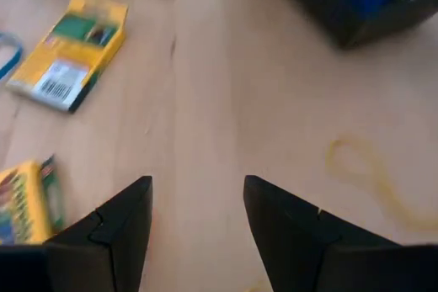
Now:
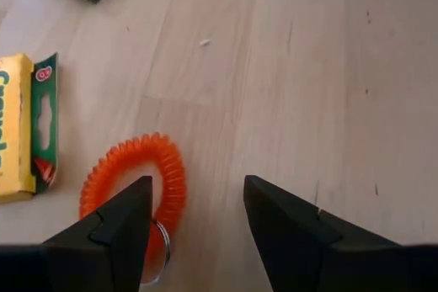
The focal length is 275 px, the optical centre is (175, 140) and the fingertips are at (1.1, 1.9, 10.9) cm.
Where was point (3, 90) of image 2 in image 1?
[24, 186]
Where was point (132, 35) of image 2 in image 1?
[100, 134]
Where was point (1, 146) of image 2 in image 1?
[30, 224]
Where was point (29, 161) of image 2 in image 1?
[50, 231]
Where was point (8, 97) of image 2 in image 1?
[28, 190]
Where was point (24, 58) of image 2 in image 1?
[33, 162]
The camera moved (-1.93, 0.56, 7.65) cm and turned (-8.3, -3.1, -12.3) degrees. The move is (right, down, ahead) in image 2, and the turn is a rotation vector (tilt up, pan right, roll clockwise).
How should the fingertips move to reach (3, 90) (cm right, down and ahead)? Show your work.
Match in image 1: (24, 186)
Lens distortion: small
Corrected for the turn = (24, 186) rotated by (8.3, 3.1, 12.3) degrees = (42, 115)
Shift in x = 42 - 3 = 39 px
Pixels from centre = 42 - 175 = -133 px
Depth = (focal length · move right - pixels from centre · move ahead) / shift = (275 · (-1.93) - (-133) · 7.65) / 39 = (-530.75 - (-1017.45)) / 39 = 486.7 / 39 = 12.5 cm
Right of the camera = (x - centre x) · depth / focal length = (3 - 175) · 12.5 / 275 = -7.8 cm
Down from the camera = (y - centre y) · depth / focal length = (90 - 140) · 12.5 / 275 = -2.3 cm
Offset = (right, down, depth) - fingertips = (-7.8, -2.3, 12.5) - (1.1, 1.9, 10.9) = (-8.9, -4.2, 1.6) cm
Between the fingers? no
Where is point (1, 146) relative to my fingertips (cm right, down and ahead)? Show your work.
Match in image 1: (30, 224)
Lens distortion: small
Corrected for the turn = (30, 224) rotated by (8.3, 3.1, 12.3) degrees = (42, 151)
Shift in x = 42 - 1 = 41 px
Pixels from centre = 42 - 175 = -133 px
Depth = (focal length · move right - pixels from centre · move ahead) / shift = (275 · (-1.93) - (-133) · 7.65) / 41 = (-530.75 - (-1017.45)) / 41 = 486.7 / 41 = 11.9 cm
Right of the camera = (x - centre x) · depth / focal length = (1 - 175) · 11.9 / 275 = -7.5 cm
Down from the camera = (y - centre y) · depth / focal length = (146 - 140) · 11.9 / 275 = 0.3 cm
Offset = (right, down, depth) - fingertips = (-7.5, 0.3, 11.9) - (1.1, 1.9, 10.9) = (-8.6, -1.6, 1.0) cm
Between the fingers? no
